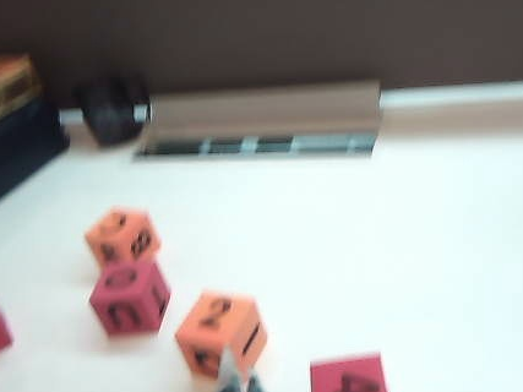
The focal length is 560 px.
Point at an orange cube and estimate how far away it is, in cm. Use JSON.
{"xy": [222, 321], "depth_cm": 44.8}
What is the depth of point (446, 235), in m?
0.554
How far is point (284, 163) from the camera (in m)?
0.738
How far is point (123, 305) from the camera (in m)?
0.505
